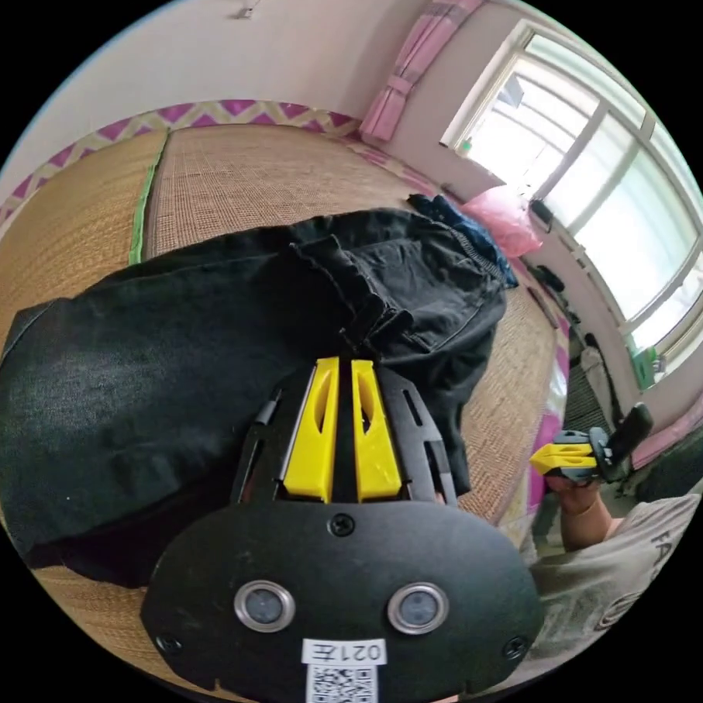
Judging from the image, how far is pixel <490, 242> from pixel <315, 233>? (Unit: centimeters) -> Straight line: 71.6 centimeters.
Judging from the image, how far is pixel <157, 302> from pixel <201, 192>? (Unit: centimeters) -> Straight line: 44.2 centimeters.
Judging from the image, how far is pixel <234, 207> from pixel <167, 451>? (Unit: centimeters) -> Straight line: 53.5 centimeters.
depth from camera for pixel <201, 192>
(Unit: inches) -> Maybe 16.5 inches.
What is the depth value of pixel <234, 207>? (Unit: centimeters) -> Pixel <234, 207> sits about 42.3 centimeters away.
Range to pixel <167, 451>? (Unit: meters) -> Maybe 0.154 meters.
